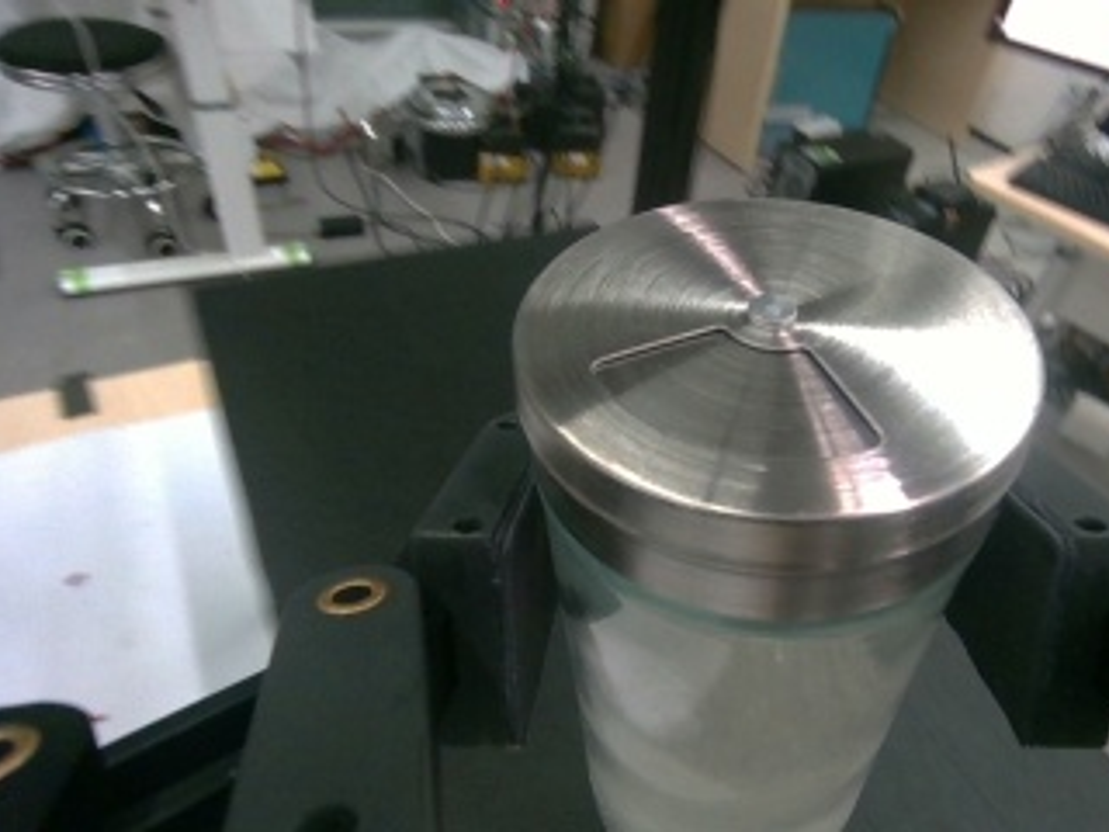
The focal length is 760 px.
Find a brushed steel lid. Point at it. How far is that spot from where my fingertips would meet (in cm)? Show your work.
Where the fingertips would meet: pixel (730, 459), depth ≈ 11.2 cm
Brushed steel lid: pixel (781, 372), depth ≈ 7.6 cm
Ahead = object depth − fingertip depth = 7.6 − 11.2 = -3.6 cm
Right of the fingertips ≈ 0.2 cm
Down from the fingertips ≈ -1.1 cm
Straight-line distance = √(ahead² + right² + down²) = √((-3.6)² + 0.2² + (-1.1)²) = 3.8 cm
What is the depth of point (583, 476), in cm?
6.8
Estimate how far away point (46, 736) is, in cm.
5.5
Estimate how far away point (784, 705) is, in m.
0.083
